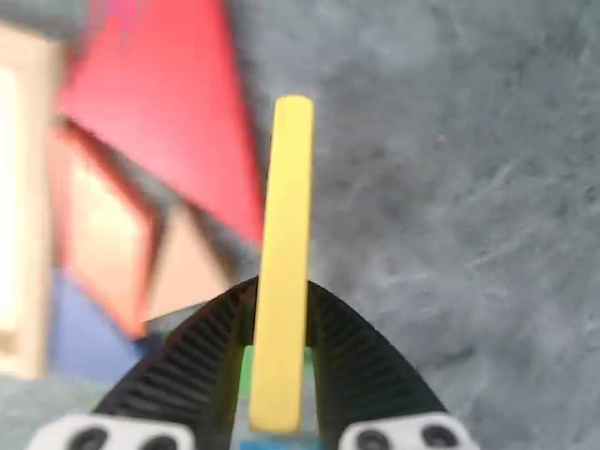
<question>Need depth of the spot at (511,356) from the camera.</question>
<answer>Depth: 0.157 metres.</answer>
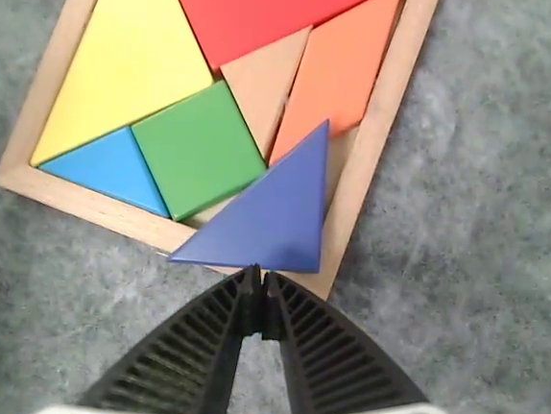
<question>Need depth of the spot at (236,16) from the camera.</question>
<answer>Depth: 0.149 metres.</answer>
